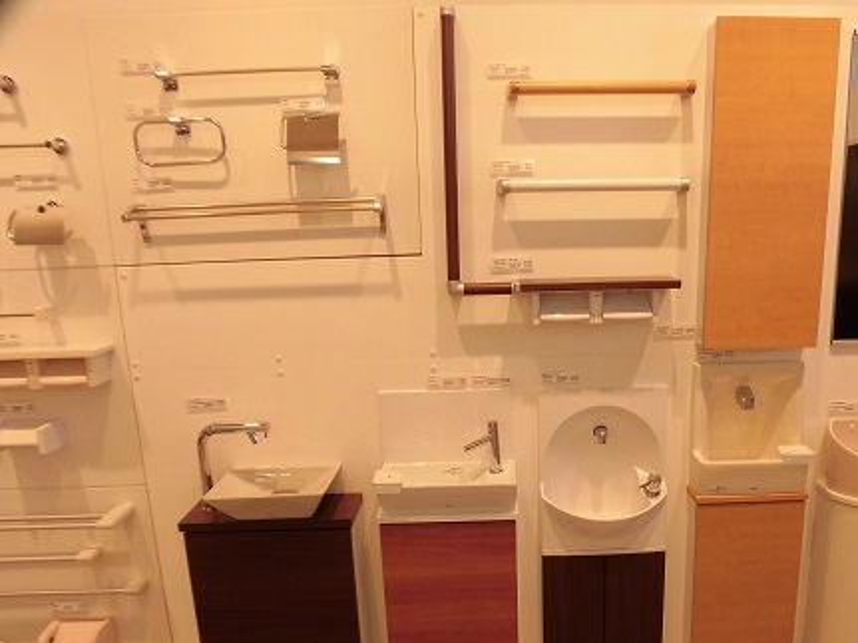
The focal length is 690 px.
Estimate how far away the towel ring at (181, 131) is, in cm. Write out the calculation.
Edge pixels: (132, 143), (226, 139)
Real size ≈ 24.4 cm
Apparent size = √((226 - 132)² + (143 - 139)²) = 94 px
Depth = focal length × real size / apparent size = 690 × 24.4 / 94 = 179.1 cm
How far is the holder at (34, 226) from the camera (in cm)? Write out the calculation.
Edge pixels: (6, 229), (69, 230)
Real size ≈ 16.1 cm
Apparent size = √((69 - 6)² + (230 - 229)²) = 63 px
Depth = focal length × real size / apparent size = 690 × 16.1 / 63 = 176.3 cm
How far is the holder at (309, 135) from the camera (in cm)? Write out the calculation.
Edge pixels: (283, 140), (344, 141)
Real size ≈ 15.6 cm
Apparent size = √((344 - 283)² + (141 - 140)²) = 61 px
Depth = focal length × real size / apparent size = 690 × 15.6 / 61 = 176.5 cm
